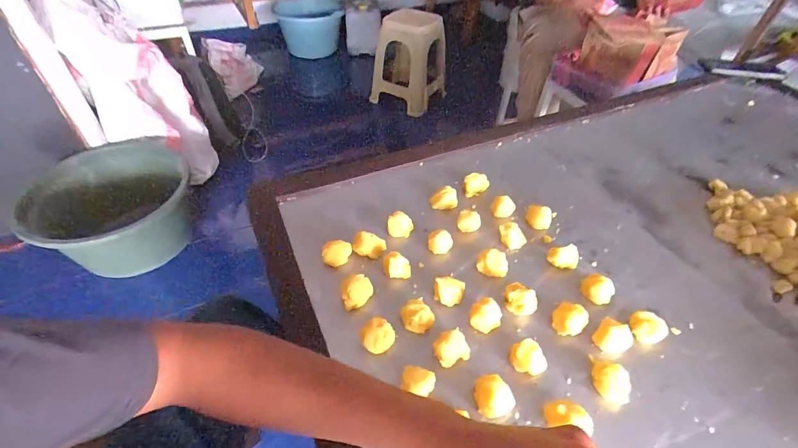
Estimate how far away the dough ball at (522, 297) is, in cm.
41.4
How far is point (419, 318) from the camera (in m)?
0.383
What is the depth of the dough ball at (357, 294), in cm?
41.0
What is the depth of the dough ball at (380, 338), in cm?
36.6
